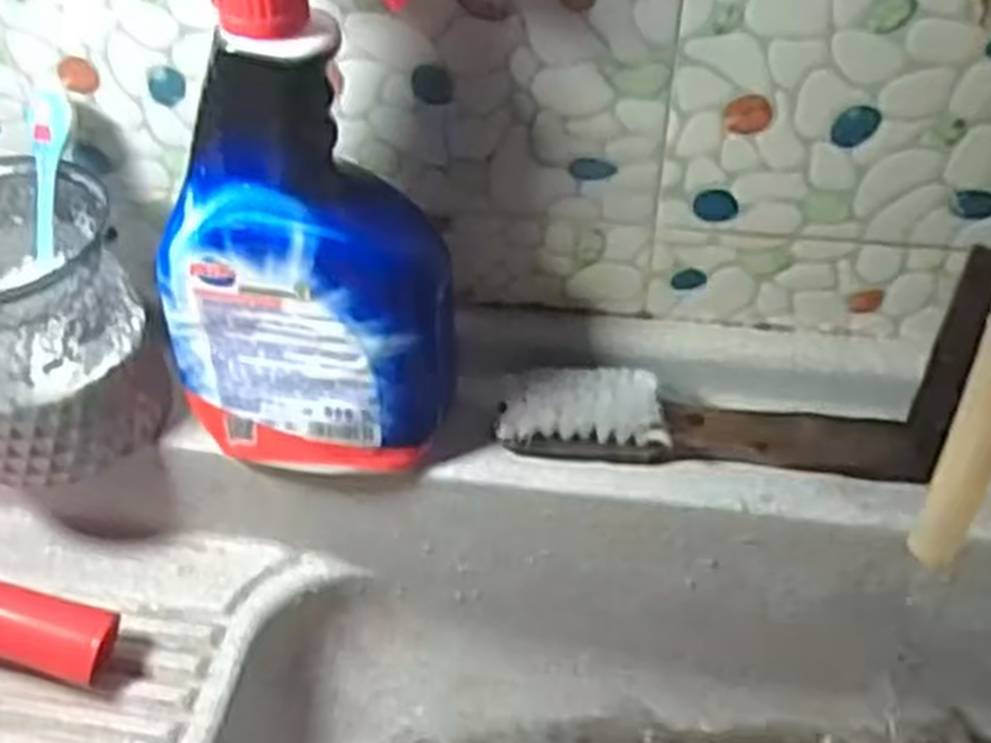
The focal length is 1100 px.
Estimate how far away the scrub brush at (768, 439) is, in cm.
51.3
